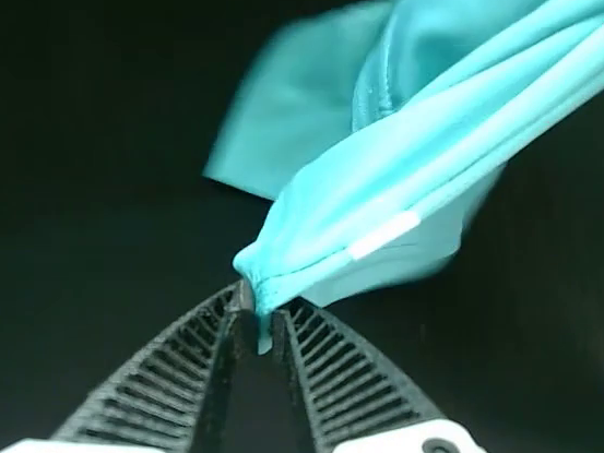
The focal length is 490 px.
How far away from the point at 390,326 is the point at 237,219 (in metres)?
0.12

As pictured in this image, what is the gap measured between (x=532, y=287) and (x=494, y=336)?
3.8 centimetres

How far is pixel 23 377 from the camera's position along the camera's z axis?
0.34 metres

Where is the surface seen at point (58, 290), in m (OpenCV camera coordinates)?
(-0.169, 0.045, 0.347)

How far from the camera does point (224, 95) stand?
353 millimetres

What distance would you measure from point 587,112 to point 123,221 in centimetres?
31.5

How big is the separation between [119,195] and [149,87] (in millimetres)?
81

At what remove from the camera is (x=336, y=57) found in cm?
33.6

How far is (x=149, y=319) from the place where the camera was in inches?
13.05

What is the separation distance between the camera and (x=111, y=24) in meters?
0.38

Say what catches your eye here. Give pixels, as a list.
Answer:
- white tag (385, 236)

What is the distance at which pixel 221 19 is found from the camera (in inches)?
14.39

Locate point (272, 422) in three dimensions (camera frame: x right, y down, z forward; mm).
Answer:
(-18, 121, 303)

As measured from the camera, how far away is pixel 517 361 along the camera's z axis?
0.29 m

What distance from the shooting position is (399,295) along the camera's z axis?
0.31 metres
